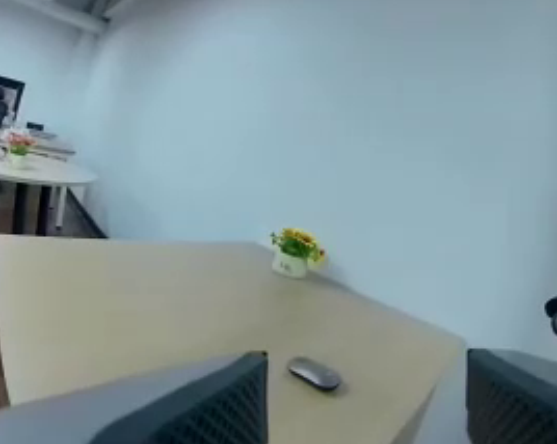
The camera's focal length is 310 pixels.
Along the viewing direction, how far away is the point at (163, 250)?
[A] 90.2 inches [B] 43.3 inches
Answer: [B]
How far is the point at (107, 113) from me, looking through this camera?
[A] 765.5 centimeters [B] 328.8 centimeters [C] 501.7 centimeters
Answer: [B]
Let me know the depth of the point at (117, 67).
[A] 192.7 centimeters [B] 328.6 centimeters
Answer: [B]
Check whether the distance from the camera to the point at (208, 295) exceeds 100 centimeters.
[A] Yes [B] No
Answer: [B]
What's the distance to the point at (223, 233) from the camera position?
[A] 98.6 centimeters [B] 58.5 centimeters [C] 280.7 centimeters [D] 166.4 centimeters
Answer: [D]
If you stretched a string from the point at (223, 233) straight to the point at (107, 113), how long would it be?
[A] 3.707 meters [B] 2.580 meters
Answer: [B]
